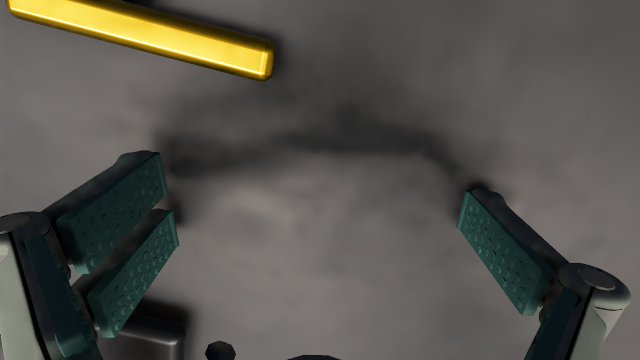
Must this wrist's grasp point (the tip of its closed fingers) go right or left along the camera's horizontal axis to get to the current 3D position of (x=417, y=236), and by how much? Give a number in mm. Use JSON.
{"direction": "right", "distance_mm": 45}

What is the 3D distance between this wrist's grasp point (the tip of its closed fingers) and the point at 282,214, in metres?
0.02

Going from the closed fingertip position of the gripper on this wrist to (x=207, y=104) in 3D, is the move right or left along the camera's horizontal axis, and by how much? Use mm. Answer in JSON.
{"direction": "left", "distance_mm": 42}

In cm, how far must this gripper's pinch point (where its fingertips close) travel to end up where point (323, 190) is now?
0.7

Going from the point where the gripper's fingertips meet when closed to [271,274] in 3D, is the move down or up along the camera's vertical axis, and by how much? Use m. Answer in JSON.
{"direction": "down", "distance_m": 0.037}

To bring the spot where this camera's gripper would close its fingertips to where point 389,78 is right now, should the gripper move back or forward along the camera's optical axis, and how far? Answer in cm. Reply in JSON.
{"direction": "back", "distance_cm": 1.9}

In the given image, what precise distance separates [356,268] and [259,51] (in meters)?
0.10

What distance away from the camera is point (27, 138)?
133mm

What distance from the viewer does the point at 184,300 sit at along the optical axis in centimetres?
16.7

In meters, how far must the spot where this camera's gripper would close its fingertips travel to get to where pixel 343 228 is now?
0.02

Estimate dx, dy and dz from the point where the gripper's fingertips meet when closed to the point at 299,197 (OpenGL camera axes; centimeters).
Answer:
(-0.7, 0.2, -0.4)

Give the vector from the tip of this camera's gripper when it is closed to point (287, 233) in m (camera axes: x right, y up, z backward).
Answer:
(-0.013, -0.014, -0.013)

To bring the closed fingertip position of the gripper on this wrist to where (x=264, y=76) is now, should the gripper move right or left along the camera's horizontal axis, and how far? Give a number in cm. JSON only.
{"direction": "left", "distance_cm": 1.7}

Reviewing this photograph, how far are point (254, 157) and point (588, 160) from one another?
0.430 ft

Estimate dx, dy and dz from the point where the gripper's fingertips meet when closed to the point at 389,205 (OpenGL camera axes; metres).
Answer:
(0.031, -0.001, -0.003)

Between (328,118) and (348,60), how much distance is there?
22 millimetres

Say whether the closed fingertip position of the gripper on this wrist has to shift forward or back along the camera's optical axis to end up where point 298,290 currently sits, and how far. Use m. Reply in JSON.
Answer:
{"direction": "forward", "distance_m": 0.027}

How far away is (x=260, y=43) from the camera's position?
0.339 ft

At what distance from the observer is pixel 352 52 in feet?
0.36

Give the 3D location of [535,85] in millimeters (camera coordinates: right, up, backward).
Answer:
(76, 33, -112)
